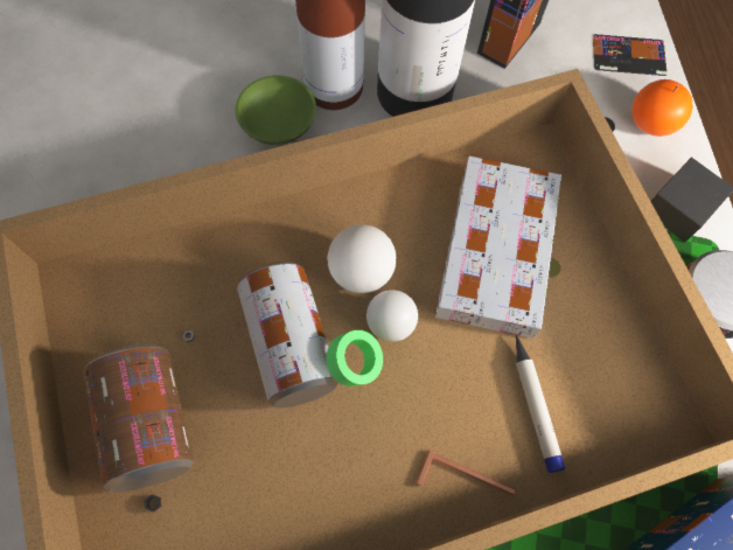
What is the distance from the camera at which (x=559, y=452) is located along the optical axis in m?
0.598

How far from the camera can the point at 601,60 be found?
2.578 ft

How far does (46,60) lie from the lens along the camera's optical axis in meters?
0.770

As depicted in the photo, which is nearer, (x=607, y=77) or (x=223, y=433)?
(x=223, y=433)

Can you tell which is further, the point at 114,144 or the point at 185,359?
the point at 114,144

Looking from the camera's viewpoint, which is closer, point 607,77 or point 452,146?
point 452,146

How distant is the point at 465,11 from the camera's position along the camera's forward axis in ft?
1.991

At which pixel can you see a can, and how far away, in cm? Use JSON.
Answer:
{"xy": [286, 334], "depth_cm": 57.9}

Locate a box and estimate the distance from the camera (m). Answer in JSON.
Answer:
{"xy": [690, 199], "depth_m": 0.674}

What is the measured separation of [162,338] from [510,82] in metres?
0.483

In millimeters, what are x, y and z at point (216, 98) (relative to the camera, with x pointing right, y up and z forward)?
(-171, 201, 754)

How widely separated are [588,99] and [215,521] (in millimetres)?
543

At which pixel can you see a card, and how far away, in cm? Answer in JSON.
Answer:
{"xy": [629, 55], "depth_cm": 78.9}

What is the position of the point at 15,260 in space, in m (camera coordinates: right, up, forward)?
(-0.327, 0.013, 0.616)

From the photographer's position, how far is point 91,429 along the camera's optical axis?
24.01 inches

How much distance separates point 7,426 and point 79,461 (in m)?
0.079

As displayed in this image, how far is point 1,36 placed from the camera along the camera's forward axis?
781 mm

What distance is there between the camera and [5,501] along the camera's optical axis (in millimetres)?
588

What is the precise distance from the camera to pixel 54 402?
0.608m

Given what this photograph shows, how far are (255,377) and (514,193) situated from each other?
318 mm
